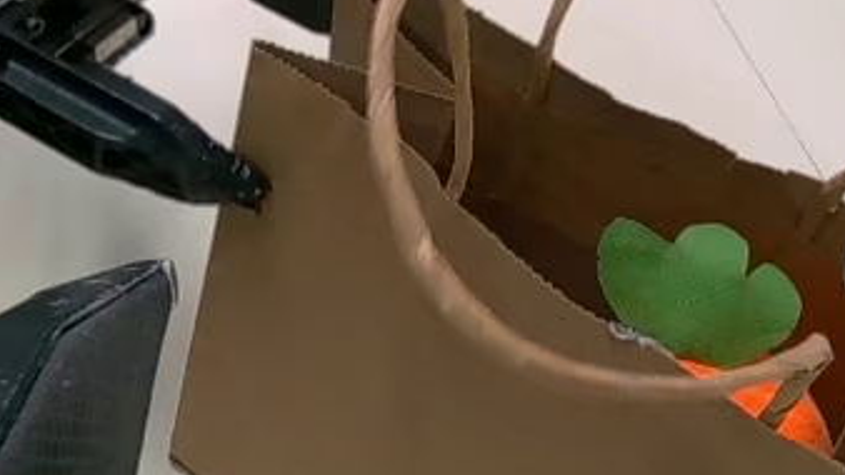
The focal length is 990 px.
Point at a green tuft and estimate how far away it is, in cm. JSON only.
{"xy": [701, 286], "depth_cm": 25.6}
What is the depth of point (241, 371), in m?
0.276
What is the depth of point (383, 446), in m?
0.254
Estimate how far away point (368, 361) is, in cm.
24.1
